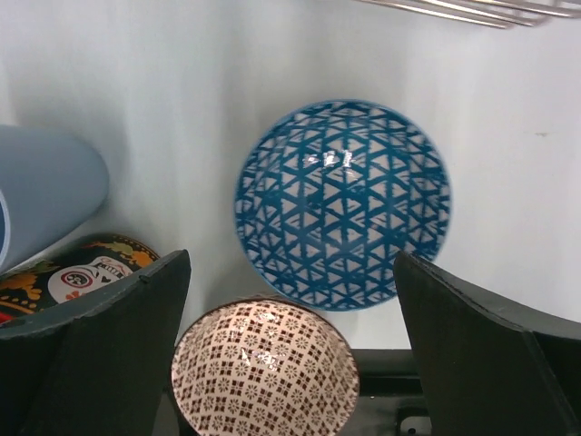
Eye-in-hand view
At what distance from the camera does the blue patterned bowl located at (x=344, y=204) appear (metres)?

0.24 m

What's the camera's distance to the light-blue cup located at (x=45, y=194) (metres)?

0.18 m

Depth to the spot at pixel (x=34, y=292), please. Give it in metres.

0.17 m

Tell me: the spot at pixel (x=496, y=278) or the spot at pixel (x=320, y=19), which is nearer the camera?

the spot at pixel (x=320, y=19)

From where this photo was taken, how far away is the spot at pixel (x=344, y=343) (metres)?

0.20 m

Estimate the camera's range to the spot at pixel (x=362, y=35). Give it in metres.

0.22 m

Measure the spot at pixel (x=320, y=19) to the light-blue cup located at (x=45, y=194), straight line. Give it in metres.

0.19 m

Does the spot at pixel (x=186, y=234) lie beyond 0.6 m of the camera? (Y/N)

N

